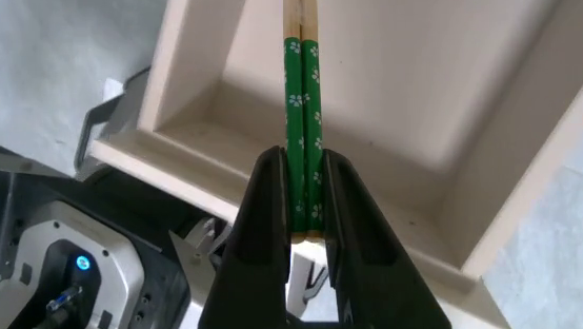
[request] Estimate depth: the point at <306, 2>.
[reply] 6.0 inches
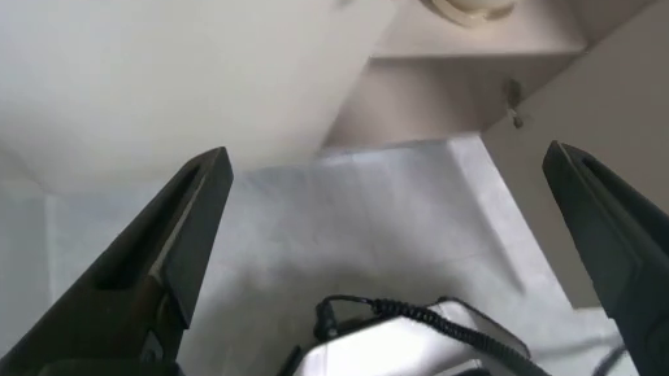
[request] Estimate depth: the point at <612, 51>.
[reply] 22.1 inches
